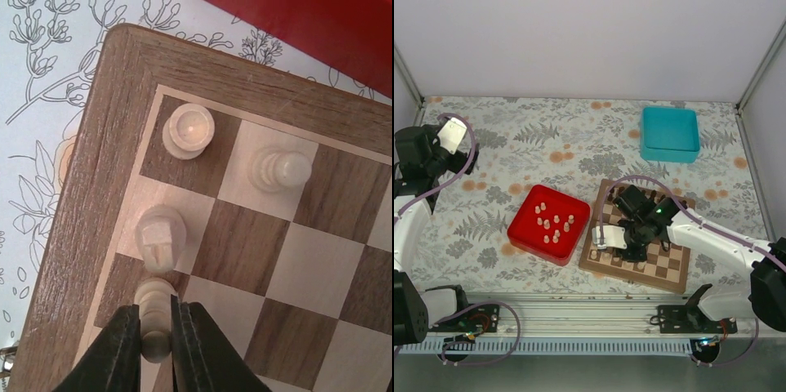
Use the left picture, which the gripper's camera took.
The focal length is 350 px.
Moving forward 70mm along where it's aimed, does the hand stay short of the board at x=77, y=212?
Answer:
No.
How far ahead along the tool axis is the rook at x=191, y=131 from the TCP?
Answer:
About 3cm, forward only.
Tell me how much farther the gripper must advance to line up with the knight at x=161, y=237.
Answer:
About 1cm, forward only.
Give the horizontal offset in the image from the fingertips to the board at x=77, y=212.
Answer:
Roughly 3cm to the left.
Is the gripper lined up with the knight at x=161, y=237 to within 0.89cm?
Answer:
No.
